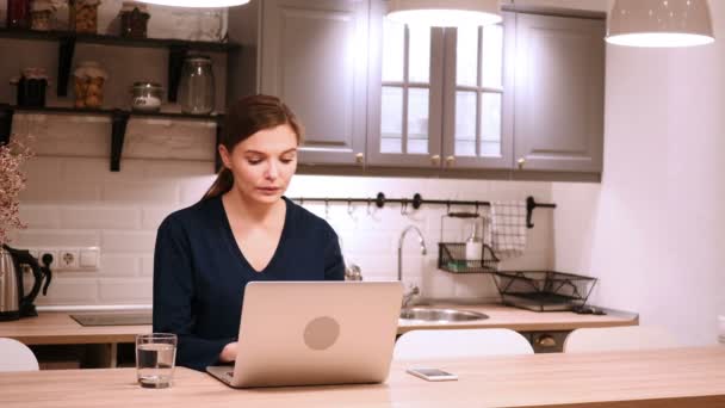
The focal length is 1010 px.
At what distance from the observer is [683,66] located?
3.88 meters

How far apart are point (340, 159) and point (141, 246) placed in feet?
2.79

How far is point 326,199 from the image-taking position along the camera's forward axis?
13.8 feet

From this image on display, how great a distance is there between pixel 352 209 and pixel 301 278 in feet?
5.95

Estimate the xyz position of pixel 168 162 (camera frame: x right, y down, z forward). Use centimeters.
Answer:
(-76, -16, 399)

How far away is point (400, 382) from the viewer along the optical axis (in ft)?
7.06

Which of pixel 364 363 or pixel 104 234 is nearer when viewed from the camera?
pixel 364 363

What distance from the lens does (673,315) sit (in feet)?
12.8

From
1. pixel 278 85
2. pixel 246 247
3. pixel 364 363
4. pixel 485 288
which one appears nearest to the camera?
pixel 364 363

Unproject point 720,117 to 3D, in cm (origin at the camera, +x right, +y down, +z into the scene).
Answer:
(130, -31, 367)

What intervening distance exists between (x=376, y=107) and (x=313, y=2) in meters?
0.46

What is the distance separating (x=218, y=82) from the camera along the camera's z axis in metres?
4.08

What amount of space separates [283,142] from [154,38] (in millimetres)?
1534

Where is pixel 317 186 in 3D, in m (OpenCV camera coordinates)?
(-0.19, -0.07, 4.22)

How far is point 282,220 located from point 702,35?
3.86ft

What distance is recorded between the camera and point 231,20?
404 cm

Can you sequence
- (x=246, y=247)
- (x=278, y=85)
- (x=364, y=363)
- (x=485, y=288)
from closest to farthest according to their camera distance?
1. (x=364, y=363)
2. (x=246, y=247)
3. (x=278, y=85)
4. (x=485, y=288)

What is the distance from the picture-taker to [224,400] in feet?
6.25

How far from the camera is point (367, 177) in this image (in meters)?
4.00

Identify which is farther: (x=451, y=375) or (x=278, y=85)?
(x=278, y=85)

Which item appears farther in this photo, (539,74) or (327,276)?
(539,74)

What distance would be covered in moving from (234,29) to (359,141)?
0.68 metres

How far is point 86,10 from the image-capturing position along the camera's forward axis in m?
3.73
